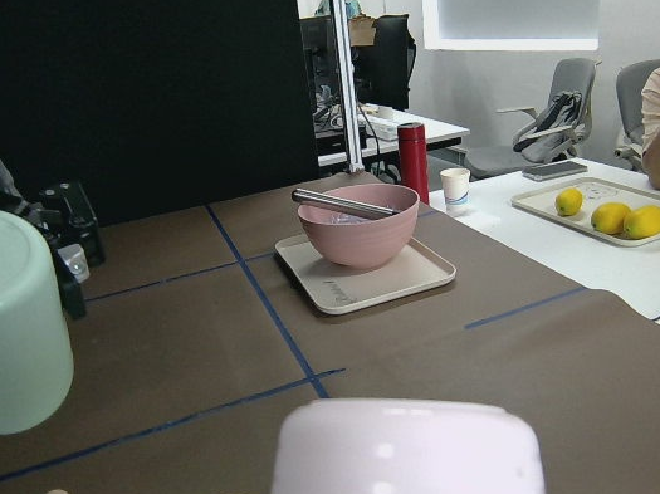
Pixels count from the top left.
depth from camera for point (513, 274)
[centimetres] about 85.5 cm
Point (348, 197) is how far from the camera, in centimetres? about 100.6 cm
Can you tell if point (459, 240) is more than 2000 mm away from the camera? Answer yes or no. no
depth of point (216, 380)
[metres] about 0.696 m
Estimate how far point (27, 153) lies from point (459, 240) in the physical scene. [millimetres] about 929 mm
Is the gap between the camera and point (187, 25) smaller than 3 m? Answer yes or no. yes
